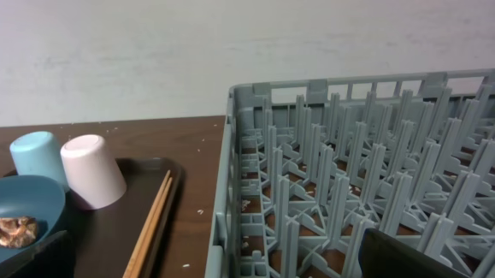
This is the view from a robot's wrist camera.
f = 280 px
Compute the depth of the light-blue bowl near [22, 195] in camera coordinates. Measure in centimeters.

36.9

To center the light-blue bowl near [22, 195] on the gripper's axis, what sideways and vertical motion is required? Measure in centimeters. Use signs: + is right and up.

-26.5, -13.4

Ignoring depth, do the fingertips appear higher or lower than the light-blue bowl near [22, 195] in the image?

lower

